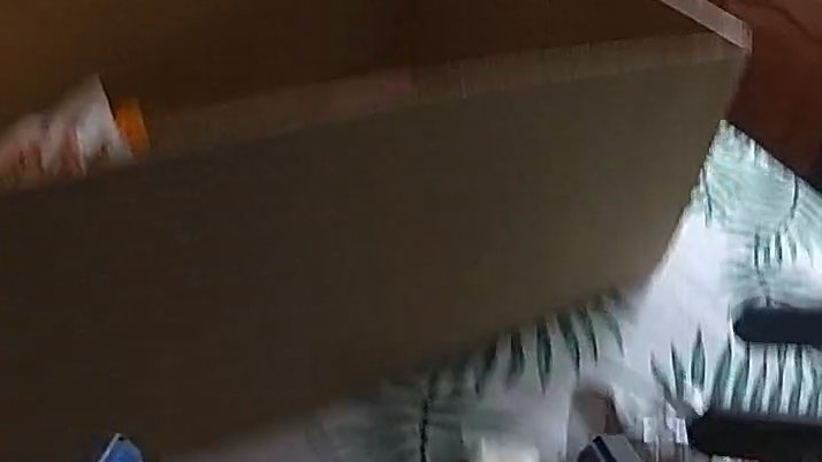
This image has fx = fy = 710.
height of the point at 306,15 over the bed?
Its height is 4.8 cm.
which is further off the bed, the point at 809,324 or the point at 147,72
It's the point at 809,324.
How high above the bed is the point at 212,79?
It's 1.6 cm up.
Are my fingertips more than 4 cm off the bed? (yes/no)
Yes
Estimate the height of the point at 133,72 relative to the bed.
It's 2.9 cm up.
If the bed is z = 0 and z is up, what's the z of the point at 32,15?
Its height is 7.3 cm.
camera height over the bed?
The camera is at 19.8 cm.
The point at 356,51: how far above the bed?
Its height is 2.0 cm.
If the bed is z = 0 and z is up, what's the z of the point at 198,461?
It's 0.0 cm up.
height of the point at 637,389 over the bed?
It's 0.0 cm up.
